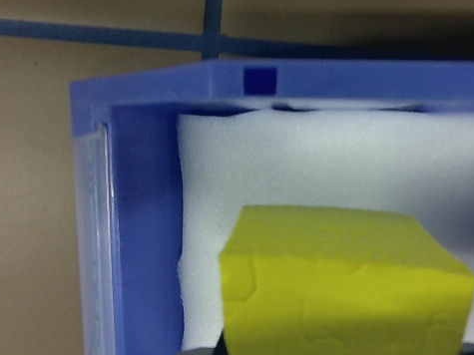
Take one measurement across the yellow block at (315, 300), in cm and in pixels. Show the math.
Physical span ≈ 5.8 cm
Edge pixels: (223, 300), (472, 300)
Span in pixels = 472 - 223 = 249 px
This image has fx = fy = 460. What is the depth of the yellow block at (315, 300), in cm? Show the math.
Distance = focal length × physical span / span in pixels = 460 × 5.8 / 249 = 10.7 cm
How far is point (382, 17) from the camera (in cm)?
26.8
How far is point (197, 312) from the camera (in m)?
0.26
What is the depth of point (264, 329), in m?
0.11
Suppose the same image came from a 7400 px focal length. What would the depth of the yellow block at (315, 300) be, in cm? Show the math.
Distance = focal length × physical span / span in pixels = 7400 × 5.8 / 249 = 172.4 cm
